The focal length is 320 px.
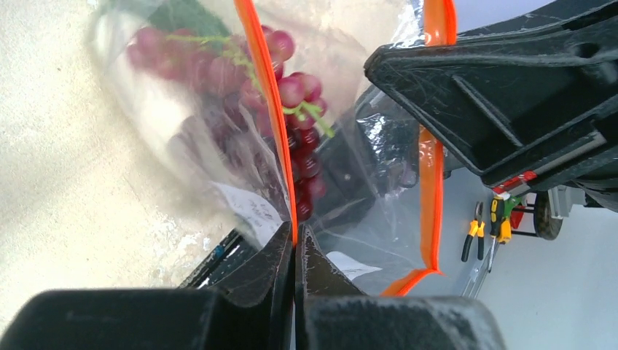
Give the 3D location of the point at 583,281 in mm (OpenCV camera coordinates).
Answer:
(1757, 681, 2022)

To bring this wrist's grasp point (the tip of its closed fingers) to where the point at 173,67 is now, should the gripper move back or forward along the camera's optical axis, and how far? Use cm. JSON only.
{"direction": "forward", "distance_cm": 12.3}

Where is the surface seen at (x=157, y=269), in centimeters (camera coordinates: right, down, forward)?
(-14.8, 8.8, 29.7)

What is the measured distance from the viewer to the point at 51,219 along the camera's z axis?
0.797 feet

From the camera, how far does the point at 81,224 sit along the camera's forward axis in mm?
256

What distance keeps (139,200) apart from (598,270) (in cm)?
272.1

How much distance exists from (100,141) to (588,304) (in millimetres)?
2683

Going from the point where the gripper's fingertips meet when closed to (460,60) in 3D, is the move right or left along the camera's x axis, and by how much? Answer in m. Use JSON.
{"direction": "right", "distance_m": 0.068}

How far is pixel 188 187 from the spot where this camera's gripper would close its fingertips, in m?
0.20

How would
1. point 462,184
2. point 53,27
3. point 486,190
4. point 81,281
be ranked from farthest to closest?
1. point 486,190
2. point 462,184
3. point 81,281
4. point 53,27

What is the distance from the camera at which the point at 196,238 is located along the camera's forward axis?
0.32m

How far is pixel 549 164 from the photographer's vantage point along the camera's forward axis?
0.476 ft

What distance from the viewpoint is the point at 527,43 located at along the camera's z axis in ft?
0.42

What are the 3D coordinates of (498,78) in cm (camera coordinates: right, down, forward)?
(8.0, -4.2, 13.5)

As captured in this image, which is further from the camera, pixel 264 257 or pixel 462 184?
pixel 462 184

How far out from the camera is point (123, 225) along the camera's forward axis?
27.5 cm

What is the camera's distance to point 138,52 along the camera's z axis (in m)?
0.27

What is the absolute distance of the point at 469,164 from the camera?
0.16 meters

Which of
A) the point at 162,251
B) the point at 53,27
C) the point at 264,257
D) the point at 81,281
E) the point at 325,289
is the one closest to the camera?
the point at 325,289

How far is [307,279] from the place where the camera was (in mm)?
81

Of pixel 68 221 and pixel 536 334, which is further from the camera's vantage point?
pixel 536 334

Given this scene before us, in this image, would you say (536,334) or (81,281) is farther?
(536,334)

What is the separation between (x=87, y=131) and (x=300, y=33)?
0.25 m

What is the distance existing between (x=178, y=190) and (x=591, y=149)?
12.00 inches

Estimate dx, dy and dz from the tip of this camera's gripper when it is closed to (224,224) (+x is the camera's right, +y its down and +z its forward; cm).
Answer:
(-8.9, 2.8, 19.0)

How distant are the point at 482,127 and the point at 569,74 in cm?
3.9
